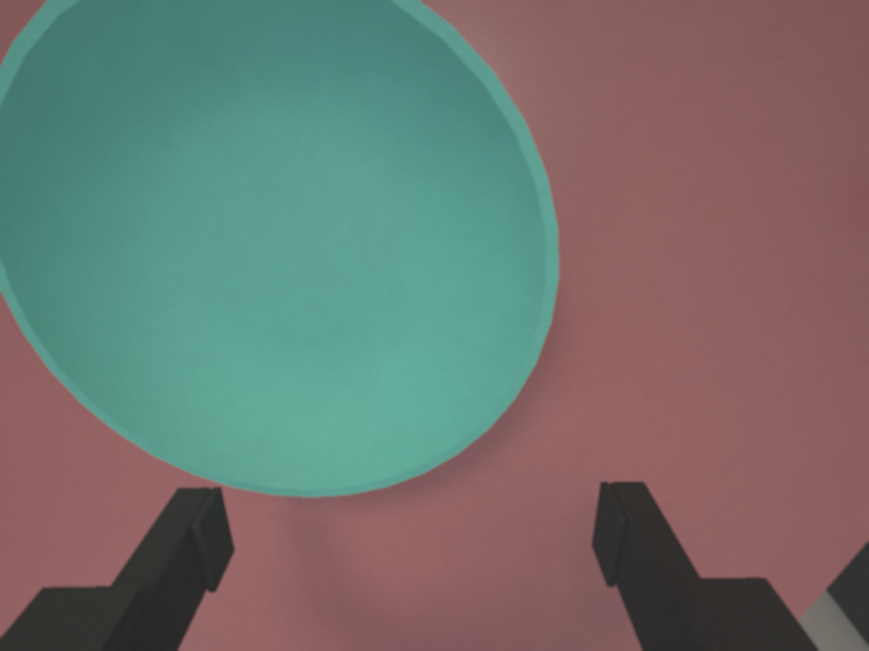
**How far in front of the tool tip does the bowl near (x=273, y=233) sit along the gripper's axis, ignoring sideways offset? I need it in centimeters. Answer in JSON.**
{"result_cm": 3.6}

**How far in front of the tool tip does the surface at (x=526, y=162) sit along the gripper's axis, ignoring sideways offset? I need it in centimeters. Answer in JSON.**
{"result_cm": 0.9}

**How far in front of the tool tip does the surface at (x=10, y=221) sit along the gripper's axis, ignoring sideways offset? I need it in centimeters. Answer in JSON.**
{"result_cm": 1.6}

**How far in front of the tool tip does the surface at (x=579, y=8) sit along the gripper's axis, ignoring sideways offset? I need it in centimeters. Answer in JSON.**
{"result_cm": 3.4}

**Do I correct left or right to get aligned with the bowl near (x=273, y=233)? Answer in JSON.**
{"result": "left"}

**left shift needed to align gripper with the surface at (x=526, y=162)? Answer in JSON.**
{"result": false}

